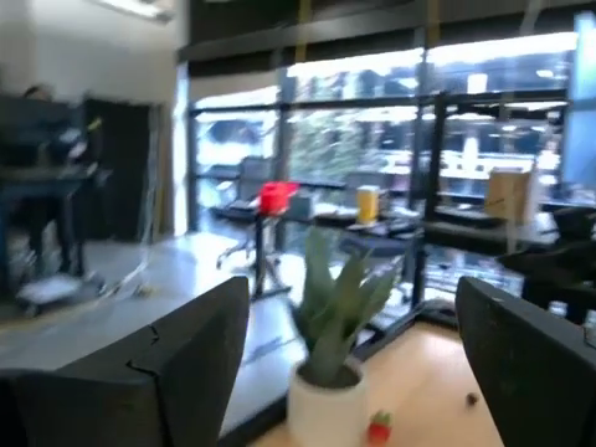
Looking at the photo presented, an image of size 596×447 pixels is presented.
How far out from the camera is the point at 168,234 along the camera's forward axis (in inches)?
194.15

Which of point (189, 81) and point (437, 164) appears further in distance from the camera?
point (189, 81)

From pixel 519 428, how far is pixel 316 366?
1.359ft

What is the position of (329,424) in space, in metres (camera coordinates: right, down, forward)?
(0.037, 0.229, 0.453)

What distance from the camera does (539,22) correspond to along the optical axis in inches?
99.12

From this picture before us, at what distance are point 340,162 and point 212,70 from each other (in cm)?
179.6

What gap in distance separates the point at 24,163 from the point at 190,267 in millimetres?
1767

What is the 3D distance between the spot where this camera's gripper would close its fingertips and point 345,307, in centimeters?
33.4

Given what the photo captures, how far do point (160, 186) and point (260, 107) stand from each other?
1435 millimetres

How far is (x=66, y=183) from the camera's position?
2.921m

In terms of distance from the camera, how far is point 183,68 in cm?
440.7

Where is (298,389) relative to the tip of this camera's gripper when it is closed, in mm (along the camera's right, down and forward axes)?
(-15, 171, 353)

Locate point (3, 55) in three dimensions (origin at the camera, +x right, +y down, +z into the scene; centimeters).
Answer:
(-231.2, -132.3, 326.3)

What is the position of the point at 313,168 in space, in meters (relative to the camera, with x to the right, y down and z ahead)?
(0.154, -0.527, 3.841)

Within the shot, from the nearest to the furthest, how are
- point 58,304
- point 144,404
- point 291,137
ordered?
point 144,404, point 58,304, point 291,137

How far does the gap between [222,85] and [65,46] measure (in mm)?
1421

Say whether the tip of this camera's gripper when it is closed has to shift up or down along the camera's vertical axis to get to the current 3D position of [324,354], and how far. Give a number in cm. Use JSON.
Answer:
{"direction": "down", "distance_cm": 12.9}

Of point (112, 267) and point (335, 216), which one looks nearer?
point (335, 216)

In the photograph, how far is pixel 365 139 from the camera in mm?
3527

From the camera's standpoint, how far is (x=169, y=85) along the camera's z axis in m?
4.316

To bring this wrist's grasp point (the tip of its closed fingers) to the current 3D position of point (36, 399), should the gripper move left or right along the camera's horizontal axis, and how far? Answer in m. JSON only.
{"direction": "left", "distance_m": 0.039}

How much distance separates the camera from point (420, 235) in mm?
1299

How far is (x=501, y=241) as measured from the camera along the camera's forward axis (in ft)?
3.558

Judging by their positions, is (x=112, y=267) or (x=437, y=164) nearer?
(x=437, y=164)

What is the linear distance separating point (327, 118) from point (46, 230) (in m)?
2.514

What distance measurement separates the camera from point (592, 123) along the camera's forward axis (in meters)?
2.036

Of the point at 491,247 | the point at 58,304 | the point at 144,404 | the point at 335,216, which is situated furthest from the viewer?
the point at 58,304
